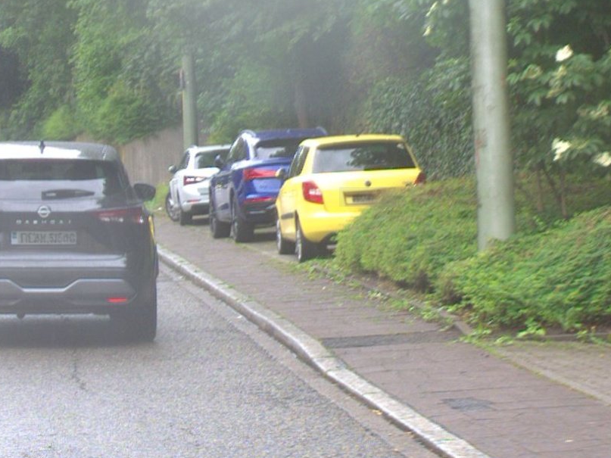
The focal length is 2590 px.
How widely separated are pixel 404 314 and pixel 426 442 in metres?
8.31

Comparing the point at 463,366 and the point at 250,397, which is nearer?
the point at 250,397

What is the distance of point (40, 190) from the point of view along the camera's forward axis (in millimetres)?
19448

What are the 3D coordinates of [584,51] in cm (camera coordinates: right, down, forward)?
(232, -147, 2165)

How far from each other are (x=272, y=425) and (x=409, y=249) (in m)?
8.93

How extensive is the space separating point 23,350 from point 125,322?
2.73ft

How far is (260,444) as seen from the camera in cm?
1399

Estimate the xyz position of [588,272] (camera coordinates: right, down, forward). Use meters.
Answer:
(2.15, 0.33, 19.80)

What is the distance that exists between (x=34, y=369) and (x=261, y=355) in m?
1.85

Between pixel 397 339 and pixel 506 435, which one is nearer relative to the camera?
pixel 506 435

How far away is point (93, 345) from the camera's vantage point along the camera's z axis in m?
21.0

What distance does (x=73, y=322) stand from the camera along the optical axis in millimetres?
19605

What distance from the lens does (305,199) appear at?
3259cm

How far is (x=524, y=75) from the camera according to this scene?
2105 cm

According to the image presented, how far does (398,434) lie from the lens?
14.7 meters

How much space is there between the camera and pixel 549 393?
16234mm

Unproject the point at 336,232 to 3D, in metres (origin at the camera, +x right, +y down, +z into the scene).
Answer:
(0.37, 0.05, 30.66)

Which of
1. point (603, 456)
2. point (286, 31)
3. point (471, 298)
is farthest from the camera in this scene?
point (286, 31)

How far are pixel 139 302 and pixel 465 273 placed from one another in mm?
3261

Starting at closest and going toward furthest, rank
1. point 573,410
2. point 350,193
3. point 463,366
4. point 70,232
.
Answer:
point 573,410 < point 463,366 < point 70,232 < point 350,193

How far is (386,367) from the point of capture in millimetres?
18216

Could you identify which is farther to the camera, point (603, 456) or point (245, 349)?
point (245, 349)

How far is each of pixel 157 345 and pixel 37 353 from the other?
0.91 metres
